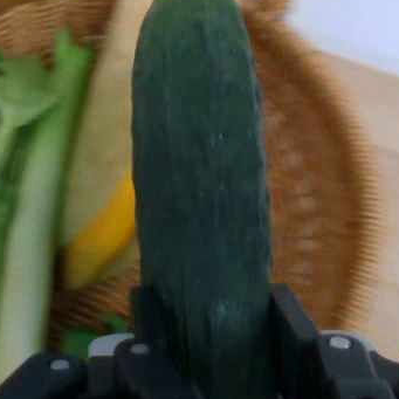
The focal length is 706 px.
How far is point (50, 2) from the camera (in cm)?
38.7
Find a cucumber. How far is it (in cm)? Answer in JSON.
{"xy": [200, 198], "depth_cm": 16.4}
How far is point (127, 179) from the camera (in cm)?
34.8
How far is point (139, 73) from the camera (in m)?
0.179
